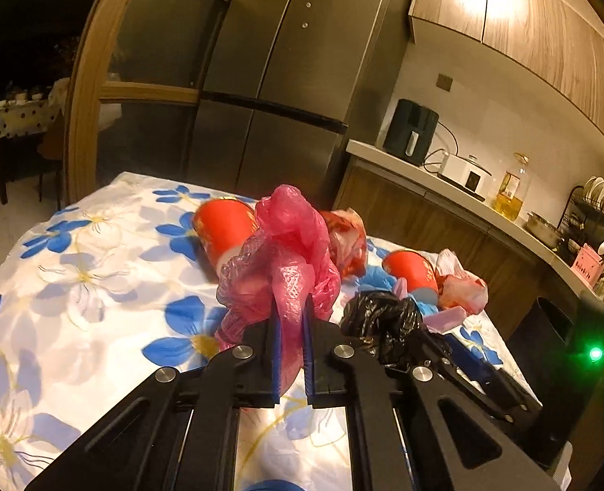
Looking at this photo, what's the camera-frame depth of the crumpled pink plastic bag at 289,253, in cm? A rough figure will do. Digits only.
12

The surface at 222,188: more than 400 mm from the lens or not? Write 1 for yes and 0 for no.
1

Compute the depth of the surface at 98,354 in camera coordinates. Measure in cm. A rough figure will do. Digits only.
12

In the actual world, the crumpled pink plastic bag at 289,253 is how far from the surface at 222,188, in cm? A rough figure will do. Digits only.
103

